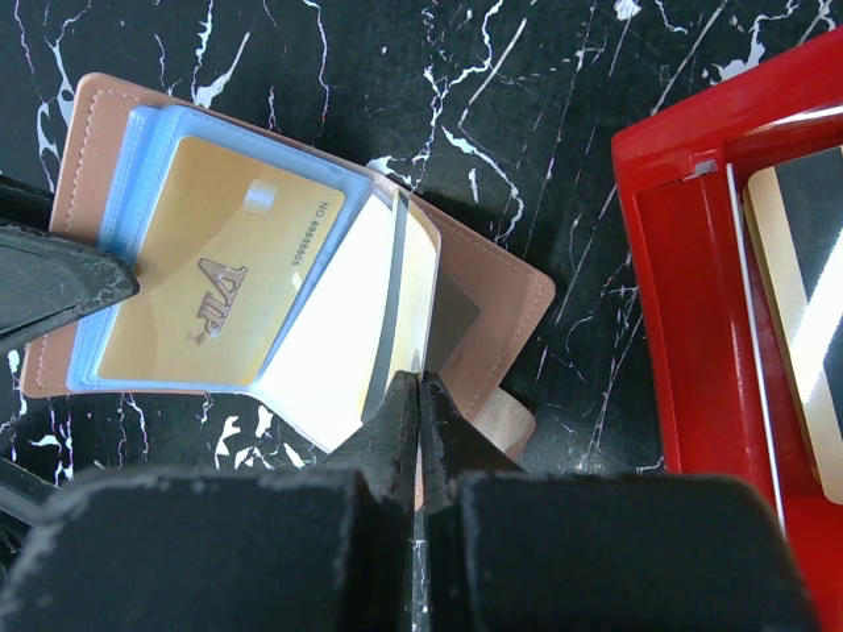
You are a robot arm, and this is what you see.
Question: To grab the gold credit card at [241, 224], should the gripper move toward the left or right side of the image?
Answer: Left.

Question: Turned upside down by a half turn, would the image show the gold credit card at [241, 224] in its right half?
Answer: Yes.

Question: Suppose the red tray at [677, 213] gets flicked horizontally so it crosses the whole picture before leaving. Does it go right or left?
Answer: Left.

